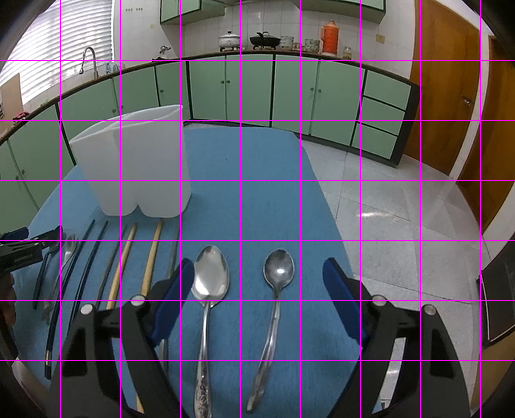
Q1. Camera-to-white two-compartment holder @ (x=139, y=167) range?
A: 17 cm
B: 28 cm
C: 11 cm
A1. A: 17 cm

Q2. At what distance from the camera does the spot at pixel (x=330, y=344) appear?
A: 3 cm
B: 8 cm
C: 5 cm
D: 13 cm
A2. D: 13 cm

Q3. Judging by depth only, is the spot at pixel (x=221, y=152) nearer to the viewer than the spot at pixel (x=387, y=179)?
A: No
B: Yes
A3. B: Yes

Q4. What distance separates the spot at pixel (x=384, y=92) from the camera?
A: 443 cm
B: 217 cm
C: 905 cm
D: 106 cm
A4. D: 106 cm

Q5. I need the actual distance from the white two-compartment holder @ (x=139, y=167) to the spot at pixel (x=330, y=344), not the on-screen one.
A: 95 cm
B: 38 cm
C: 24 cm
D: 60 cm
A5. C: 24 cm

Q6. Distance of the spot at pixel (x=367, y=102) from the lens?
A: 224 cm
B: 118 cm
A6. B: 118 cm

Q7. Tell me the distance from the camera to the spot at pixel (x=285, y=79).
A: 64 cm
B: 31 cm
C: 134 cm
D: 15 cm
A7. C: 134 cm

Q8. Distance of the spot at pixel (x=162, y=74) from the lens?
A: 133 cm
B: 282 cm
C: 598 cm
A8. A: 133 cm

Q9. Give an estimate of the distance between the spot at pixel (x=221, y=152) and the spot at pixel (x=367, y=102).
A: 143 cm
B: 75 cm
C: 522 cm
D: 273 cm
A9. A: 143 cm

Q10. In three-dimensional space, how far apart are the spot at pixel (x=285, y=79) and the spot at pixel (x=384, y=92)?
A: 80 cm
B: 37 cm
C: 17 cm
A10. A: 80 cm

